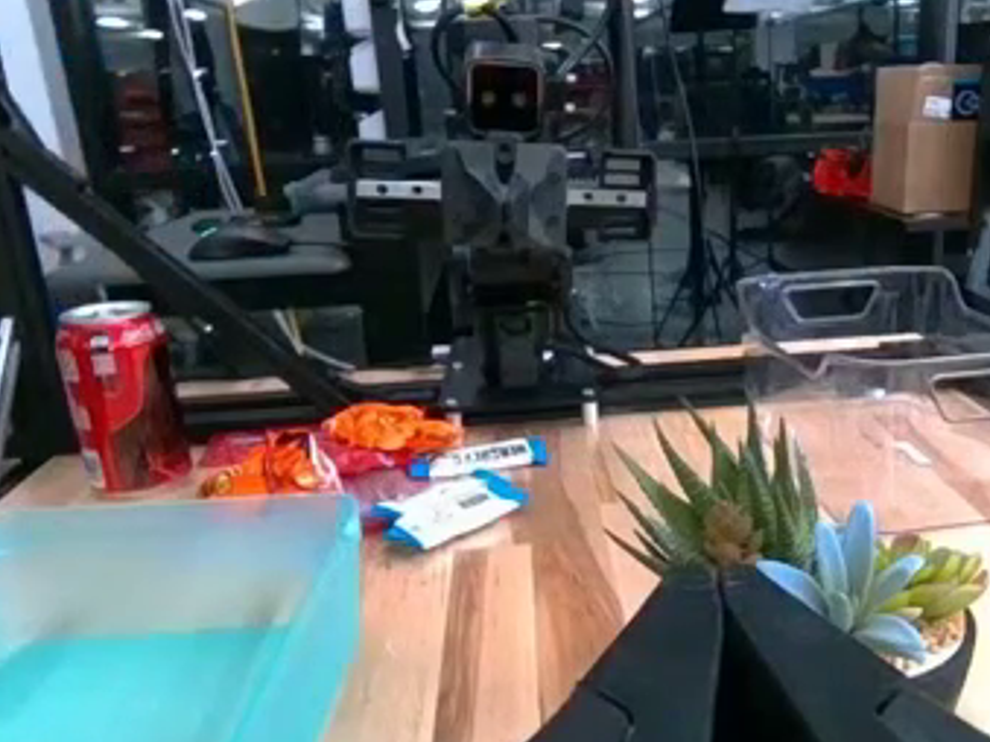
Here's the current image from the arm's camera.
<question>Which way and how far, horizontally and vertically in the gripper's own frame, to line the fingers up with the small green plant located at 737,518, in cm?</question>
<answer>right: 2.5 / down: 8.8</answer>
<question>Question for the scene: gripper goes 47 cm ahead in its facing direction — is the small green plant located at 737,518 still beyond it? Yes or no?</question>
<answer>no</answer>
